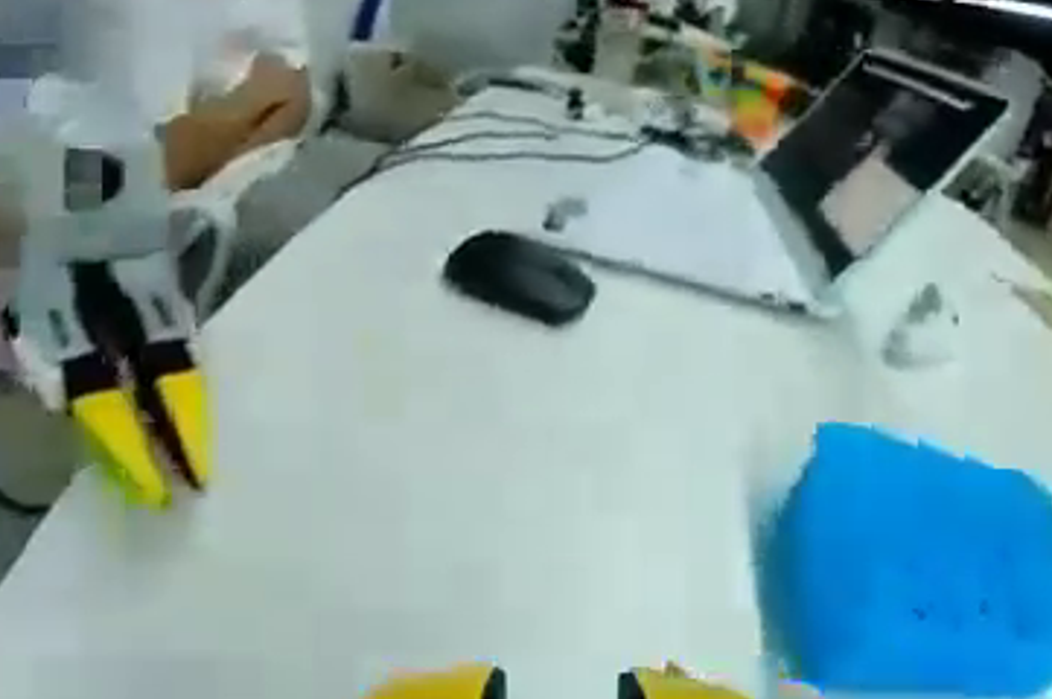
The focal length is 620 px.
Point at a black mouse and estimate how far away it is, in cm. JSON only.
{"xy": [523, 275], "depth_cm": 37.9}
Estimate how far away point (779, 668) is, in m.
0.22
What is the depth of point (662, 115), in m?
0.93
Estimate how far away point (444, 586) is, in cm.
22.3
